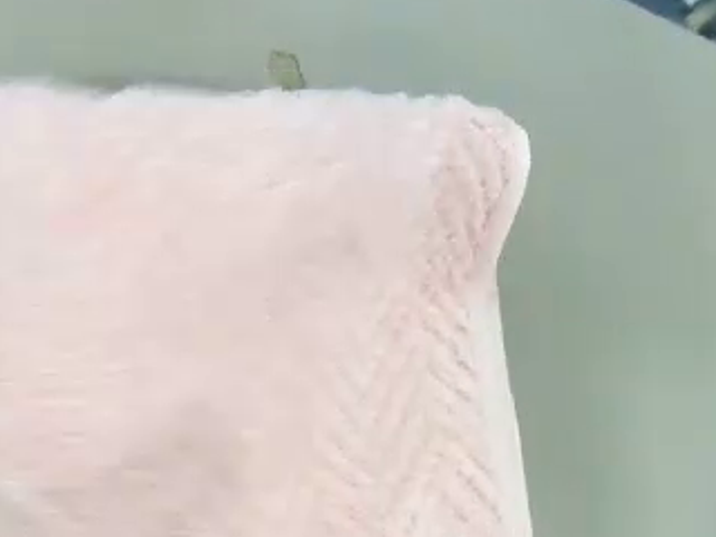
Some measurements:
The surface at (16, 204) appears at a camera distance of 0.222 metres.
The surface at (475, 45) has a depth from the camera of 0.406 metres.
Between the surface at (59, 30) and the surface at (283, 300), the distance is 0.121 metres.
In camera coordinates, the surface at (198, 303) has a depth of 0.254 metres.
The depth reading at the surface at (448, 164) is 0.317 metres.
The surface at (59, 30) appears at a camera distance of 0.253 metres.
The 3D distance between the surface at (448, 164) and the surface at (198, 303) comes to 0.119 metres.
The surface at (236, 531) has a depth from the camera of 0.255 metres.
